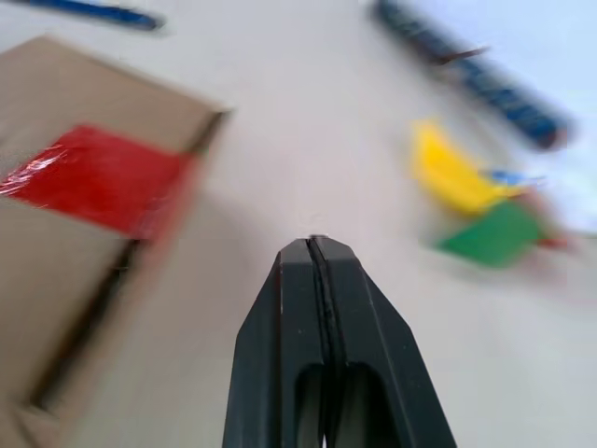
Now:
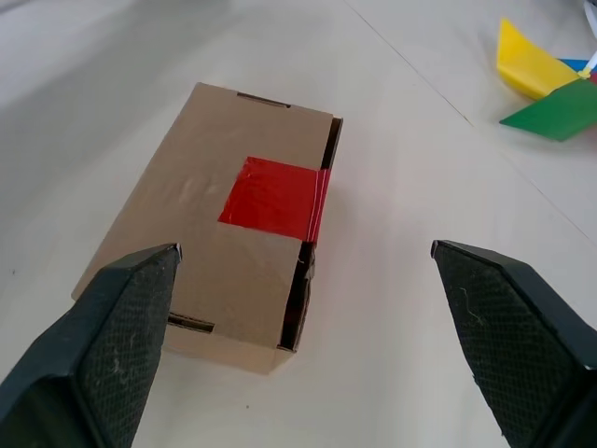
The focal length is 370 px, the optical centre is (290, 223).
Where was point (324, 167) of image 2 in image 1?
moved
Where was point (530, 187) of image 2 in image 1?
[477, 337]
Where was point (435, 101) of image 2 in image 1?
[354, 211]
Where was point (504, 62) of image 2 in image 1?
[427, 168]
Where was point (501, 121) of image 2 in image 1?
[433, 244]
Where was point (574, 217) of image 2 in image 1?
[533, 382]
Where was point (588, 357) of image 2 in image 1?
on the gripper
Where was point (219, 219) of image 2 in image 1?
moved
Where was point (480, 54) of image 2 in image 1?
[400, 156]
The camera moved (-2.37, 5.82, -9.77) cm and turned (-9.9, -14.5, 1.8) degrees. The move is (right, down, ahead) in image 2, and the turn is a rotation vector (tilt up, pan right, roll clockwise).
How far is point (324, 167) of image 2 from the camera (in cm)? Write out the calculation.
Match in image 1: it moved, so can't triangulate
Depth ≈ 20.2 cm
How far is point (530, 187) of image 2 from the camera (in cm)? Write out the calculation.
Match in image 1: (477, 337)
Lens distortion: small
Corrected for the turn = (477, 337) rotated by (9.9, 14.5, -1.8) degrees = (607, 276)
Disparity in y = 276 - 187 = 89 px
Pixels from centre = 276 - 223 = 53 px
Depth = (focal length * move down - pixels from centre * move ahead) / disparity = (370 * 5.82 - 53 * (-9.77)) / 89 = (2153.4 - (-517.81)) / 89 = 2671.21 / 89 = 30.0 cm
